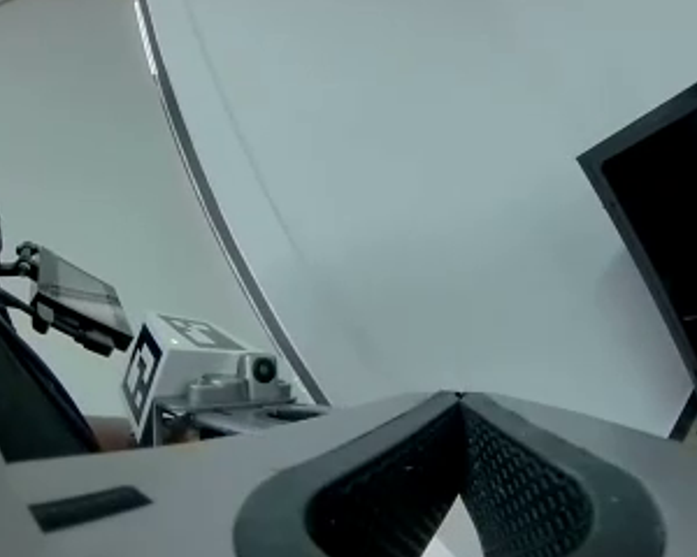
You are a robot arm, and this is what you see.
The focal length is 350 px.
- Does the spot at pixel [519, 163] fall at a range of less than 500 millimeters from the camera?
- no
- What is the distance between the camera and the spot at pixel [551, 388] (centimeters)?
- 78.9 centimeters or so.
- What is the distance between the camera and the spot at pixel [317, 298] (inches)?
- 31.0 inches, roughly.
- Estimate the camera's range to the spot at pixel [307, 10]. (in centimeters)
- 90.0 centimeters from the camera.
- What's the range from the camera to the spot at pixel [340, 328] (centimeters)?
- 78.3 centimeters.
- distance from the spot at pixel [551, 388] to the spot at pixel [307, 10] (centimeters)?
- Just about 128.1 centimeters.
